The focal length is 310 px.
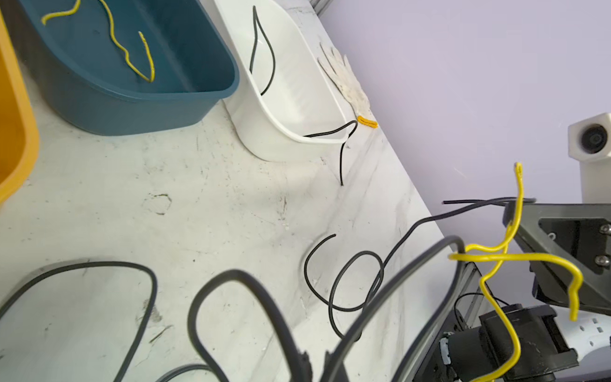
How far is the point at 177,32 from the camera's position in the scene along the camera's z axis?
359 millimetres

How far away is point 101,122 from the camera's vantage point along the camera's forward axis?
0.825 ft

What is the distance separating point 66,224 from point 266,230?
0.559ft

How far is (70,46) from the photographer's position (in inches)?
11.43

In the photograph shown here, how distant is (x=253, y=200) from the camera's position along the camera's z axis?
0.351 m

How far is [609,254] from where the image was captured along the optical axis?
0.644 feet

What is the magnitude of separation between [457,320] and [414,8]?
2.057 feet

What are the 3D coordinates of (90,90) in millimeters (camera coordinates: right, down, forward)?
(-145, -64, 221)

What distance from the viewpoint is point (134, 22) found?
356mm

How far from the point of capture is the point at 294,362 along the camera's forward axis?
0.086 m

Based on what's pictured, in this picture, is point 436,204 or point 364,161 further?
point 436,204

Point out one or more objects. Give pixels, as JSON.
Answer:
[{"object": "black cable", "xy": [231, 274]}, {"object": "short yellow wire", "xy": [110, 17]}]

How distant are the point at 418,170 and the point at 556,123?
0.282 meters

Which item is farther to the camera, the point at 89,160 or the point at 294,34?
the point at 294,34

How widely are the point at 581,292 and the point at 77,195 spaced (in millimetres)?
358

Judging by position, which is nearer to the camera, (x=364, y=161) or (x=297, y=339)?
(x=297, y=339)

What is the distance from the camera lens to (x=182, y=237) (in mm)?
276

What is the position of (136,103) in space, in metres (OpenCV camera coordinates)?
(-0.123, -0.060, 0.237)
